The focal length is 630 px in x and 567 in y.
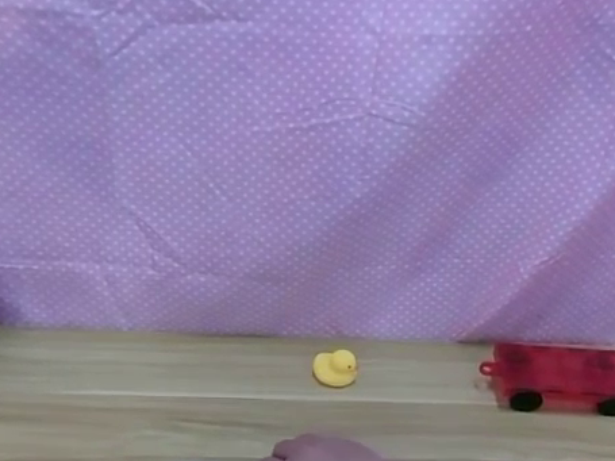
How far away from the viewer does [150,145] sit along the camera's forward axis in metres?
0.656

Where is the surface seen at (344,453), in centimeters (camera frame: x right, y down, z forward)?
(2.8, 19.2, 46.8)

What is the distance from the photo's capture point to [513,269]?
68.9 cm

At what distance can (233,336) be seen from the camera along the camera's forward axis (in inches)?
29.74

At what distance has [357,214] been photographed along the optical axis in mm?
636

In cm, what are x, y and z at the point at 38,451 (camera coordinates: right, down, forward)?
(-25.0, 23.0, 58.4)

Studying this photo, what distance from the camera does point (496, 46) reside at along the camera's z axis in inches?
21.42

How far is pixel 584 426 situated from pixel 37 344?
617 mm

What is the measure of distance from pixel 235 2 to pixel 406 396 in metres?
0.462

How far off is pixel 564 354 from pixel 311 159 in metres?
0.376

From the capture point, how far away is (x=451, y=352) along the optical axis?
0.735 meters

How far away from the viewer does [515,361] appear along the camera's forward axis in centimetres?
67.8

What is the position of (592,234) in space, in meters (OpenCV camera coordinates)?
(0.303, 0.004, 0.649)

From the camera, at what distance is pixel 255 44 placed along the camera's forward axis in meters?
0.604

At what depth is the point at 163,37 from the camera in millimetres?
609

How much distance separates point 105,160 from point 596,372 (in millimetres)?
580
